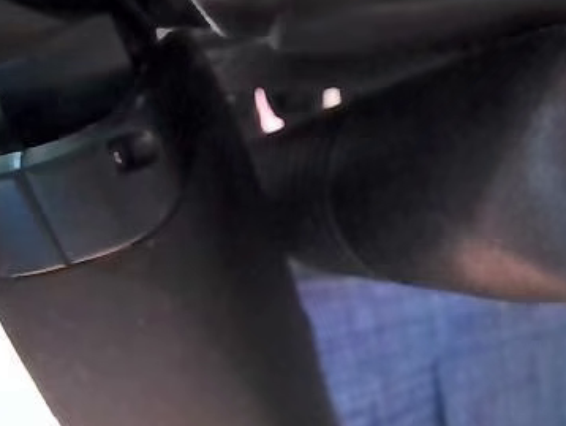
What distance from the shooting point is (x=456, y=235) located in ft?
0.244

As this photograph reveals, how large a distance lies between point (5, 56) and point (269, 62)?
40 millimetres

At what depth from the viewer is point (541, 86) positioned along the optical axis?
65mm

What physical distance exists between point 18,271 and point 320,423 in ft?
0.182

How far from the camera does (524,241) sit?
0.069 meters

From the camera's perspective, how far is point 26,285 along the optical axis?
0.225 feet

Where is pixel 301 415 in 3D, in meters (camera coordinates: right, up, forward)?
(0.003, -0.035, 0.082)

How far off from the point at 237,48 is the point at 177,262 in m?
0.036

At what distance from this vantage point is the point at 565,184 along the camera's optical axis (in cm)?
6.7

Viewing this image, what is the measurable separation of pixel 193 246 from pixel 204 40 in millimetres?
31

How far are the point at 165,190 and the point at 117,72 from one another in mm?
16

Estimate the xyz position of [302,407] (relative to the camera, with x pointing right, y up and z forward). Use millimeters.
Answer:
(4, -34, 82)

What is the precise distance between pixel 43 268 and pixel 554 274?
0.073m

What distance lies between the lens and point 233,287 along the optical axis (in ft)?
0.240

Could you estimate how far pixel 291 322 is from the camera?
8.1 cm

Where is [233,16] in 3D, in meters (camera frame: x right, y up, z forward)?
(-0.006, 0.025, 0.063)

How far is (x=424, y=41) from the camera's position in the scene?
69mm

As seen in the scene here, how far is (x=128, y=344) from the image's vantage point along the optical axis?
72mm
